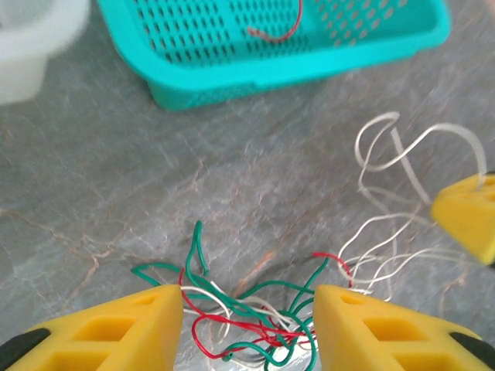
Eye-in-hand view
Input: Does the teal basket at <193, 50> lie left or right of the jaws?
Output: left
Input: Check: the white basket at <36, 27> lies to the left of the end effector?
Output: yes
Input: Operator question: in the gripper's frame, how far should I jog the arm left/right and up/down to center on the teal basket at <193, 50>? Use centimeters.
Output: left: 4.9cm; up: 6.3cm
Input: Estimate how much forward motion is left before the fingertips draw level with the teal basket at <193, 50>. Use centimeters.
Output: 22.6cm
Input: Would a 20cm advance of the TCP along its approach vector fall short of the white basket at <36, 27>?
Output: no
